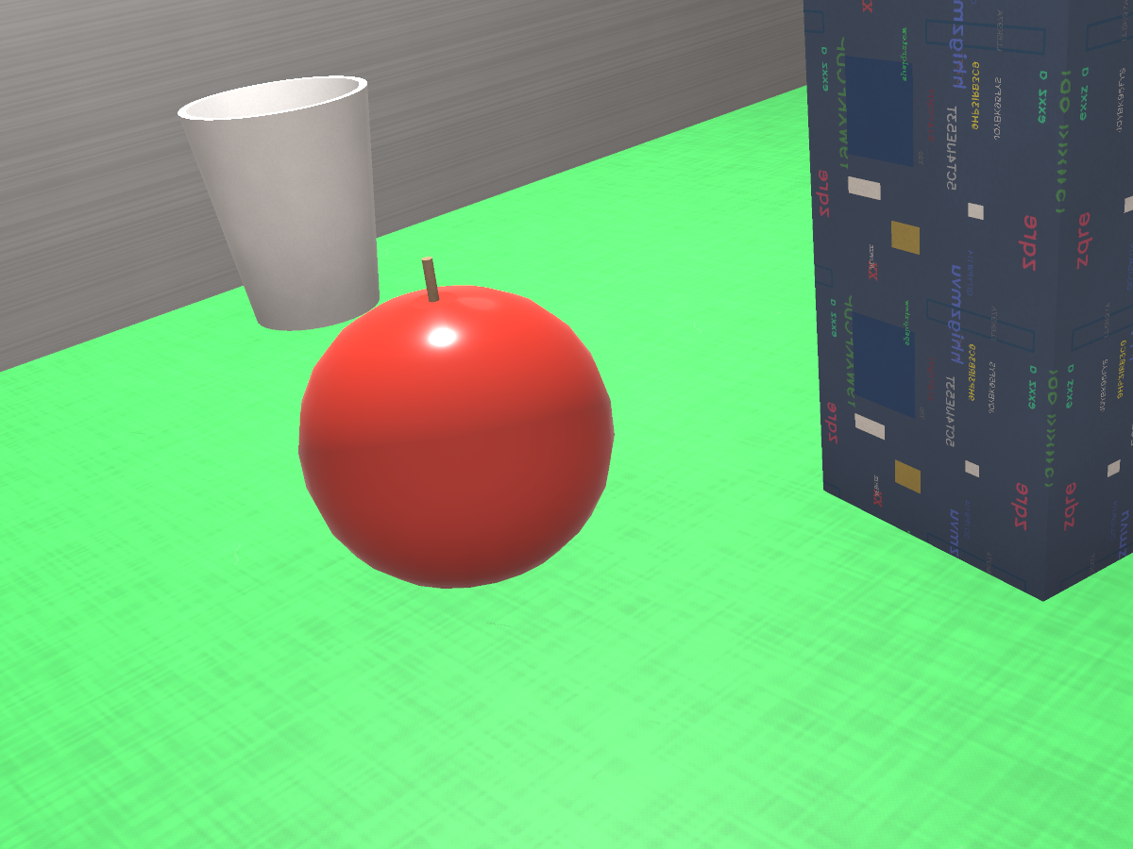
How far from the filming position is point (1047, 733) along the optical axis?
0.248 metres

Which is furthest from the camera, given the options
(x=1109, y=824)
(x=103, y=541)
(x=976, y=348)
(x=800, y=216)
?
(x=800, y=216)

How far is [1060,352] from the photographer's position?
261 millimetres

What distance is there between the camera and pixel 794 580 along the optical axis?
305mm

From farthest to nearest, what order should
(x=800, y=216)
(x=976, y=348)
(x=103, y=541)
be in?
(x=800, y=216) > (x=103, y=541) > (x=976, y=348)

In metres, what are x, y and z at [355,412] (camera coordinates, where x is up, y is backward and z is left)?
(0.003, -0.286, 0.046)

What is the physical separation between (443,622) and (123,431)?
180 millimetres

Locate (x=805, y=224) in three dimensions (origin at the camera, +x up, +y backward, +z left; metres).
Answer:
(0.084, -0.548, -0.101)

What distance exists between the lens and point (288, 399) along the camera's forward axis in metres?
0.443

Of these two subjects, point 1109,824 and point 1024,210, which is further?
point 1024,210

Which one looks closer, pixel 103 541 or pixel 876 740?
pixel 876 740

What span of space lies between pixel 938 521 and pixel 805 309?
167mm

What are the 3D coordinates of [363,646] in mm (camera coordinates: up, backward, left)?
(-52, -302, 47)

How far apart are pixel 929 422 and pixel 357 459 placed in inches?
5.09

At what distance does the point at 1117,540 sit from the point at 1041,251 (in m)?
0.077

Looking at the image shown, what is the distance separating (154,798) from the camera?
26.2 cm

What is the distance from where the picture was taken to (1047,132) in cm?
24.4

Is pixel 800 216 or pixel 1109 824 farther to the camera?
pixel 800 216

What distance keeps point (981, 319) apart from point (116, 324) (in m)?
0.552

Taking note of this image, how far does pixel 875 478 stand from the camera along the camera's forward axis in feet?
1.052

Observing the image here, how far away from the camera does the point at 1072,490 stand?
0.277 metres

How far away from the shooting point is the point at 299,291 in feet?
1.625
